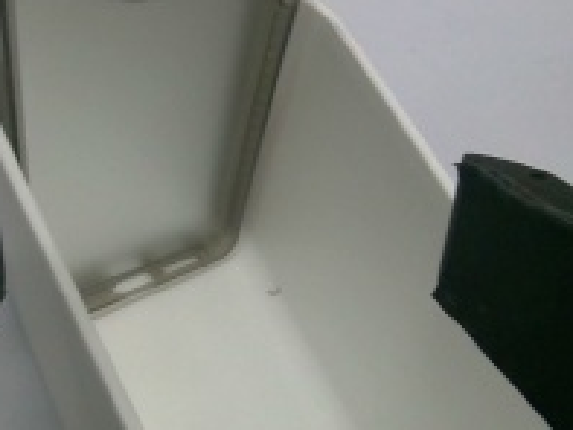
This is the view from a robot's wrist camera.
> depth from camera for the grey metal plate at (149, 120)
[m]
0.179
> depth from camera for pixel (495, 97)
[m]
0.338
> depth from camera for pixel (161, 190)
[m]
0.203
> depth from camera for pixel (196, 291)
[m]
0.222
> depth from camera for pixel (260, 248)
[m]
0.231
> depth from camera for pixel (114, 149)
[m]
0.179
